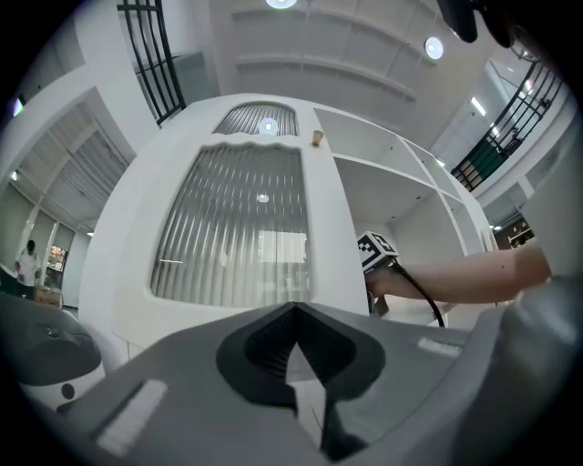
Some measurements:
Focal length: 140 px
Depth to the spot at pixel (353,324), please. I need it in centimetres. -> 6.6 cm.
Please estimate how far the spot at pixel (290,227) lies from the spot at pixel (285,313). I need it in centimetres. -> 9.5 cm.
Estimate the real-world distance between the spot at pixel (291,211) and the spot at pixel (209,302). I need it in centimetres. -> 13.5 cm.
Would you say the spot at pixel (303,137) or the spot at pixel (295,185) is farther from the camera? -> The spot at pixel (303,137).
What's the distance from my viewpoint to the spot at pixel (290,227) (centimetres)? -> 15.9 cm.
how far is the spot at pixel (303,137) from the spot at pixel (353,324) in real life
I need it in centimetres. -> 29.0 cm.
